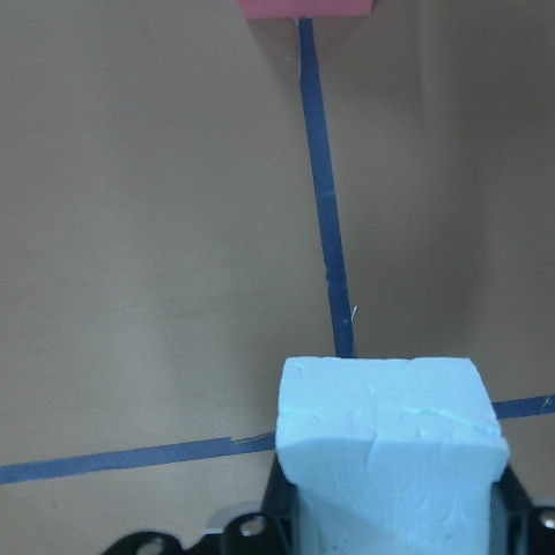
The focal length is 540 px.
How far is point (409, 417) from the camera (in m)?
0.14
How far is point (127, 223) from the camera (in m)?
0.26
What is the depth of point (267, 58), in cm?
25.2
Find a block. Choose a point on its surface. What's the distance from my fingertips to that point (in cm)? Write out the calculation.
Where the fingertips would meet: at (385, 471), depth ≈ 16.0 cm
Block: at (393, 448), depth ≈ 13.2 cm
Ahead = object depth - fingertip depth = 13.2 - 16.0 = -2.8 cm
Right of the fingertips ≈ 0.0 cm
Down from the fingertips ≈ -1.6 cm
Straight-line distance = √(ahead² + right² + down²) = √((-2.8)² + 0.0² + (-1.6)²) = 3.2 cm
